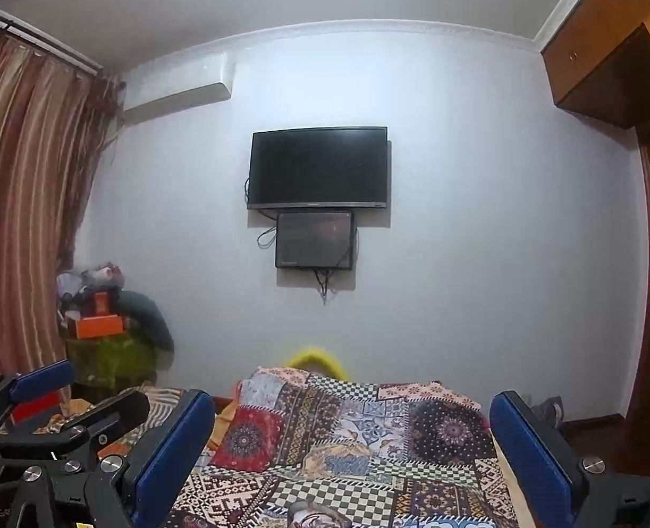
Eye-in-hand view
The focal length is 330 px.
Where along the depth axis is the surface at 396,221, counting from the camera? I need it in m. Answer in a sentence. The depth of the surface at 396,221 is 1.633 metres.
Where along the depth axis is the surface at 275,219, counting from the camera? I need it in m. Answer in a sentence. The depth of the surface at 275,219 is 1.739 metres.
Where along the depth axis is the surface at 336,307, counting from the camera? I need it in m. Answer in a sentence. The depth of the surface at 336,307 is 1.680 metres.
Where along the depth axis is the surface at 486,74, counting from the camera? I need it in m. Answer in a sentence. The depth of the surface at 486,74 is 1.550 metres.
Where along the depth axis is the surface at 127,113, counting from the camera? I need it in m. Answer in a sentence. The depth of the surface at 127,113 is 1.870 metres.
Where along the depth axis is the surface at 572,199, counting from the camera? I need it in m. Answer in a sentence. The depth of the surface at 572,199 is 1.460 metres.
